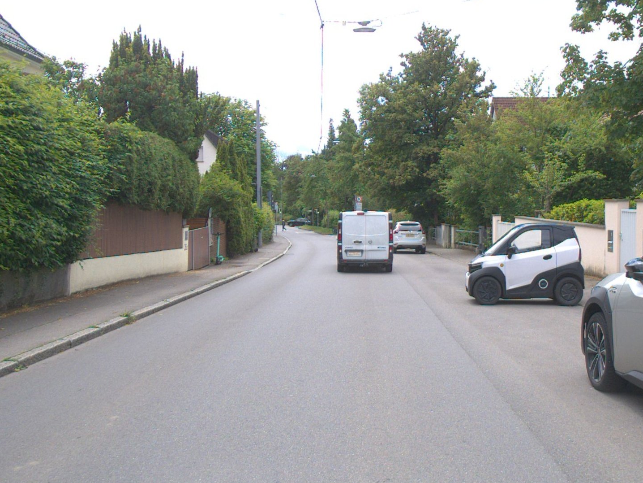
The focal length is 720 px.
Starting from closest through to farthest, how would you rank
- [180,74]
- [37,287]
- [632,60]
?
[37,287] → [632,60] → [180,74]

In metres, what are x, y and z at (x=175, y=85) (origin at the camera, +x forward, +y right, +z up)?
(20.76, -4.13, 4.21)

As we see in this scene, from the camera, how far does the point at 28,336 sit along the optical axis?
1015 centimetres

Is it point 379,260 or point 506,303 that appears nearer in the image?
point 506,303

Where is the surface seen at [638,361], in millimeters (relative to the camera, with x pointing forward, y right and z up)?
(5989, 2692, -973)

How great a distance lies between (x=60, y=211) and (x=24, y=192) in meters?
1.33

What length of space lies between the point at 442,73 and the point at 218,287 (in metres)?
36.7

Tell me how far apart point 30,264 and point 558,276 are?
9.62 meters

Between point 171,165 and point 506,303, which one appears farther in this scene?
point 171,165

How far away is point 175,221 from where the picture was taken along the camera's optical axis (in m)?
22.3

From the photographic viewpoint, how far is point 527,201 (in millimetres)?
32302

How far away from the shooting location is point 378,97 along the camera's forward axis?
1997 inches

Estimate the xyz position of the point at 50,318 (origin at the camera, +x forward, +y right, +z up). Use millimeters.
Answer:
(11857, -4294, -1159)

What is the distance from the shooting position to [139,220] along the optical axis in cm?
1889

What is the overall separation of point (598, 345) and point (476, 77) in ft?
145

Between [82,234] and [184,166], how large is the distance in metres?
6.67

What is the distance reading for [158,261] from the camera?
67.2ft

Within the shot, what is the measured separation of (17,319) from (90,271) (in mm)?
4089

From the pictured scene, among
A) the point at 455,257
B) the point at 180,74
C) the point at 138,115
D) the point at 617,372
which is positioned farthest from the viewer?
the point at 455,257

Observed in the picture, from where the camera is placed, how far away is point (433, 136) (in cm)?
5197

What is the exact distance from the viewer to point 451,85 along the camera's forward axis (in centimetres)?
4974

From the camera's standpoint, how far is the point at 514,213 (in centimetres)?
3302

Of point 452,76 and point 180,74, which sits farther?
point 452,76
